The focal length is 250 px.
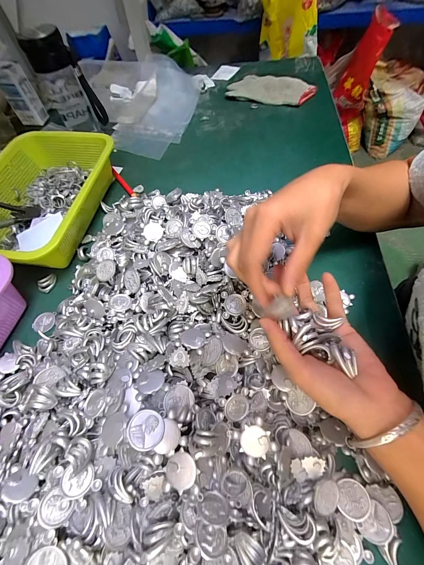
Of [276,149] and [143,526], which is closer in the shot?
[143,526]

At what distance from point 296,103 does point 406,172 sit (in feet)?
1.236

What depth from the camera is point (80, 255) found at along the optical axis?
0.389 m

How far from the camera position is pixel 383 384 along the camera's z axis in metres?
0.198

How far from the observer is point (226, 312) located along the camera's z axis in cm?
28.4

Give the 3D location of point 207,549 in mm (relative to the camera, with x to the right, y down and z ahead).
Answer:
(-3, 189, 178)

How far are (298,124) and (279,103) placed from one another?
0.083 m

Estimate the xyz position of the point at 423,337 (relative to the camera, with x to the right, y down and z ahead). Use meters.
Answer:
(0.171, 0.045, 0.203)

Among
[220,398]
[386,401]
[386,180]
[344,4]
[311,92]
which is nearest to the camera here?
[386,401]

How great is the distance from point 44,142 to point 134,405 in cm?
50.1

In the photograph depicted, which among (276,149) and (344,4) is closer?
(276,149)

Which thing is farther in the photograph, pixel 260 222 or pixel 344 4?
pixel 344 4

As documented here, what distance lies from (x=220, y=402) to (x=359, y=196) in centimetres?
25.1

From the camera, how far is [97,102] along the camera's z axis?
0.498 m

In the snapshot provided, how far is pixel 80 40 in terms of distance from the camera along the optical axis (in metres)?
1.795

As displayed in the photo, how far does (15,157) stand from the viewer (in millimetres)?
466

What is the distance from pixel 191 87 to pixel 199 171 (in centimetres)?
28.0

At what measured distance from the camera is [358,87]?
4.205 feet

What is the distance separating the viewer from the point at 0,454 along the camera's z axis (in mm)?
261

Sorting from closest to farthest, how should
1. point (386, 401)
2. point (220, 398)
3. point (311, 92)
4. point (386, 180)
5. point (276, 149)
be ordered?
point (386, 401), point (220, 398), point (386, 180), point (276, 149), point (311, 92)

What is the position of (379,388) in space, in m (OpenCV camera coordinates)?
(0.131, 0.083, 0.196)

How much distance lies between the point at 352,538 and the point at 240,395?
15.0 centimetres

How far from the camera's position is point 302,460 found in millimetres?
231
